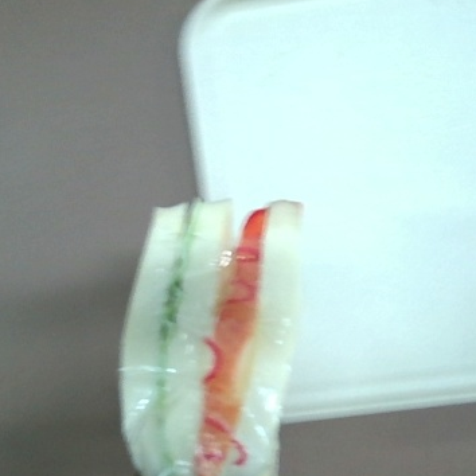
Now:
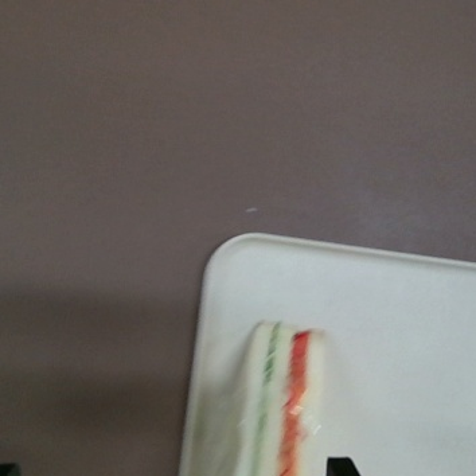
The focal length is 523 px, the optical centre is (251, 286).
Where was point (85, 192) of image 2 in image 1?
[25, 13]
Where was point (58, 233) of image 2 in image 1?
[11, 70]
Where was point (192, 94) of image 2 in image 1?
out of view
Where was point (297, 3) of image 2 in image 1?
out of view
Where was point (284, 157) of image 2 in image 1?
out of view
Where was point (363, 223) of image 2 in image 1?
out of view
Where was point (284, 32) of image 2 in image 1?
out of view
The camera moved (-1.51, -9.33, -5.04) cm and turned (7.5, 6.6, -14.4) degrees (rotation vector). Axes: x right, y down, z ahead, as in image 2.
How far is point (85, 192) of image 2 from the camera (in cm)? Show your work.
Match in image 1: (25, 13)
Lens distortion: small
Without the rotation = (25, 13) rotated by (-7.5, -6.6, 14.4) degrees = (35, 31)
Parallax in y = 31 - 192 = -161 px
Pixels from centre = 31 - 286 = -255 px
Depth = (focal length · move down - pixels from centre · move ahead) / parallax = (523 · (-9.33) - (-255) · (-5.04)) / (-161) = (-4879.59 - 1285.2) / (-161) = -6164.79 / (-161) = 38.3 cm
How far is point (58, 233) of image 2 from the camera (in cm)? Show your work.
Match in image 1: (11, 70)
Lens distortion: small
Without the rotation = (11, 70) rotated by (-7.5, -6.6, 14.4) degrees = (4, 77)
Parallax in y = 77 - 233 = -156 px
Pixels from centre = 77 - 286 = -209 px
Depth = (focal length · move down - pixels from centre · move ahead) / parallax = (523 · (-9.33) - (-209) · (-5.04)) / (-156) = (-4879.59 - 1053.36) / (-156) = -5932.95 / (-156) = 38.0 cm
